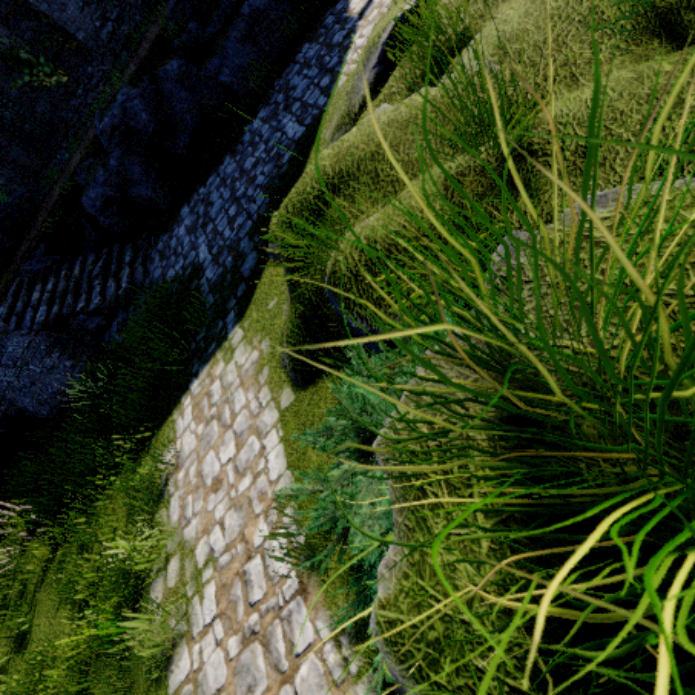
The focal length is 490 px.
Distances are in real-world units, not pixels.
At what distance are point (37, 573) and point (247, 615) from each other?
6486 mm

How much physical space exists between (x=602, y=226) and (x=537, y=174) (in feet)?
9.76

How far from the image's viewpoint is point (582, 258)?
4.76ft

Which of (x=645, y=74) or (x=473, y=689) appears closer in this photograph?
(x=473, y=689)

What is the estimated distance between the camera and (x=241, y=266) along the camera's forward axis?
768 cm

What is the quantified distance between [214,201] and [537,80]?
7.49m

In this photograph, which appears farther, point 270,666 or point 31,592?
point 31,592

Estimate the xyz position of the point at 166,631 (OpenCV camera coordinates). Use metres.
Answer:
(-1.74, 2.70, 4.68)

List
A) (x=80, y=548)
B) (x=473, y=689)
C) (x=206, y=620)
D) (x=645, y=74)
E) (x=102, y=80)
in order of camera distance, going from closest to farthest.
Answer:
(x=473, y=689)
(x=645, y=74)
(x=206, y=620)
(x=80, y=548)
(x=102, y=80)

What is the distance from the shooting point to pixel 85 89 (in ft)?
51.5

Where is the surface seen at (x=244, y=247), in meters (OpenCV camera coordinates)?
(-1.70, -1.64, 7.90)

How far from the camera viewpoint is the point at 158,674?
457 centimetres

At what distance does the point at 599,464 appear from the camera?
46.4 inches

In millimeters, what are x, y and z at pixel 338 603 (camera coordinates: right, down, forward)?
(-75, 1778, 3477)

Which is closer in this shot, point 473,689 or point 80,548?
point 473,689

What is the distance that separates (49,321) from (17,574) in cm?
515

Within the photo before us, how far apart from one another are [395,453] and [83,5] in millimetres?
19040

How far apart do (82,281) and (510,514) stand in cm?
1237

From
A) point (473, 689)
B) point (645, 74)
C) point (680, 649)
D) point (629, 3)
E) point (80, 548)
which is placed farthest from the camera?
point (80, 548)

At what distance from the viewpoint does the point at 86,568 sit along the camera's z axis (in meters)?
6.90

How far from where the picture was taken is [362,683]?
10.1ft

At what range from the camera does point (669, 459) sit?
1.09 metres

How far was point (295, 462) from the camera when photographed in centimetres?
451
